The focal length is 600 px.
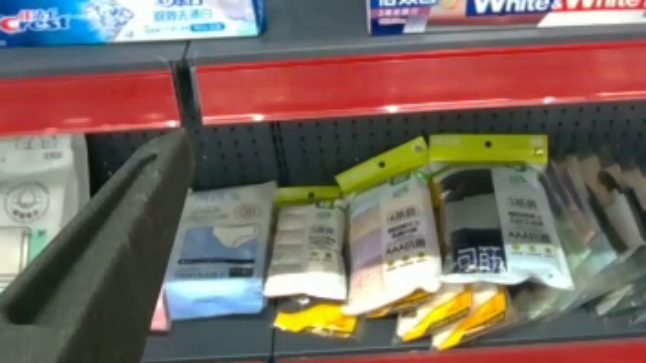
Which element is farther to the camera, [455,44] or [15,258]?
[15,258]

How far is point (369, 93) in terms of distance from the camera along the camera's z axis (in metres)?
0.404

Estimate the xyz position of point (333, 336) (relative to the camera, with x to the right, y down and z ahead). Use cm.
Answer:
(1.4, 18.5, 72.5)

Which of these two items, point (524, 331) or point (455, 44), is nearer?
point (455, 44)

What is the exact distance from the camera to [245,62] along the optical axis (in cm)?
40.7

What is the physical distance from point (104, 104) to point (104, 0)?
0.230 ft

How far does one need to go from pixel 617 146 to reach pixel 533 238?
28.5cm

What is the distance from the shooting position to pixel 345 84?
40.3 centimetres

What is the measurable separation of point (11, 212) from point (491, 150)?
23.55 inches

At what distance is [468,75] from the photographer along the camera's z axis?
15.58 inches

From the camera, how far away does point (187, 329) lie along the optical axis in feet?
2.458

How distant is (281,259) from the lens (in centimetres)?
76.2

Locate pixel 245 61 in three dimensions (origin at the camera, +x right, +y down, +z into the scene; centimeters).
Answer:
(-5.1, -8.1, 40.8)

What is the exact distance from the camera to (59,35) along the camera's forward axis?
1.428 feet

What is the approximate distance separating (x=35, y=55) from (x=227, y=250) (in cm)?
39.3

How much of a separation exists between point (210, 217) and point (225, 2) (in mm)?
442

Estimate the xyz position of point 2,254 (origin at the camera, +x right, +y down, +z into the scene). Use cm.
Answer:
(-38.1, 8.7, 75.7)

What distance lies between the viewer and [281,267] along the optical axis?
2.473 ft

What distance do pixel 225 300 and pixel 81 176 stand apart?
0.809 feet

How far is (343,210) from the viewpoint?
825 millimetres

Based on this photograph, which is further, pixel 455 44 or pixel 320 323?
pixel 320 323
